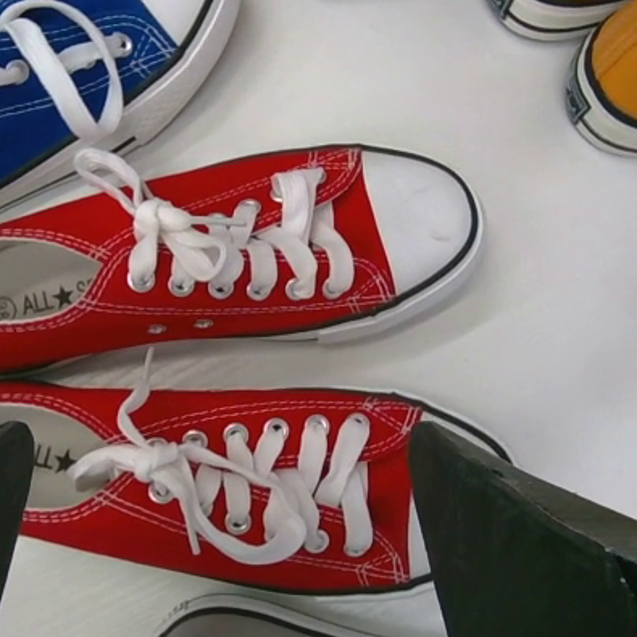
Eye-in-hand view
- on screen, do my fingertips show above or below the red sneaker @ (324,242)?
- below
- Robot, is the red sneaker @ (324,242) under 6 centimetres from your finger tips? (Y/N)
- N
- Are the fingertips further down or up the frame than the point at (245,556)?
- up
